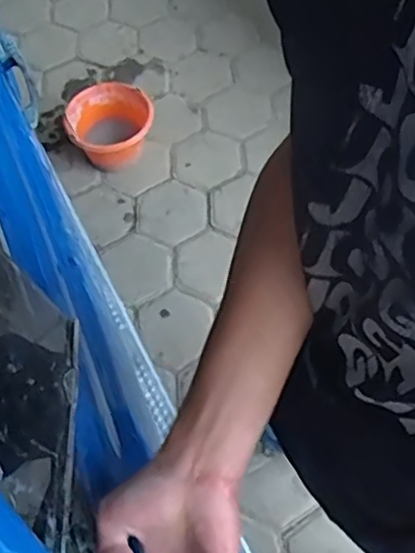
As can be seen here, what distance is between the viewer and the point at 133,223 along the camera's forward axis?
1741 mm

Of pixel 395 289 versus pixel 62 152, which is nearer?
pixel 395 289

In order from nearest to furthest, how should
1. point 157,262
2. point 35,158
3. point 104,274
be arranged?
point 35,158
point 104,274
point 157,262

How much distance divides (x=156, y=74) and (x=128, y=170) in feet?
1.21

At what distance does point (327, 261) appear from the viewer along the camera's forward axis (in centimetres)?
40.8

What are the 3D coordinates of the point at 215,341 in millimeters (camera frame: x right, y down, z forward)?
(5, 44, 452)

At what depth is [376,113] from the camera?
31.2 cm

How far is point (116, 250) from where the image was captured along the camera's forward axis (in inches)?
66.32

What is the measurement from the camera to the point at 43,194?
2.714ft

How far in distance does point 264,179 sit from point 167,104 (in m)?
1.54

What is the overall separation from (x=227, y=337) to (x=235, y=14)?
1.84 metres

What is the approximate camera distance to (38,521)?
0.48 metres

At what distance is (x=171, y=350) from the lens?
157.5cm

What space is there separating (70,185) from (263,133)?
563 millimetres

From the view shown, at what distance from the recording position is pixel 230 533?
1.425 feet

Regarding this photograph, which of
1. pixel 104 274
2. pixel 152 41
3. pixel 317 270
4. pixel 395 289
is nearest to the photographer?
pixel 395 289

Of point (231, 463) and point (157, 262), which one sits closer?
point (231, 463)

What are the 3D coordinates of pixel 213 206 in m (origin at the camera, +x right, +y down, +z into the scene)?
(0.014, -0.189, 1.746)

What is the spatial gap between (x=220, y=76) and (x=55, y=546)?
168.0 cm

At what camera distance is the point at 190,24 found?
208.3 centimetres

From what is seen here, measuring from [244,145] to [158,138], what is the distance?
24.8cm

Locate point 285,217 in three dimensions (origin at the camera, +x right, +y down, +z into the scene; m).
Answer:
(0.051, -0.039, 0.432)

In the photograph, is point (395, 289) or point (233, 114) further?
point (233, 114)
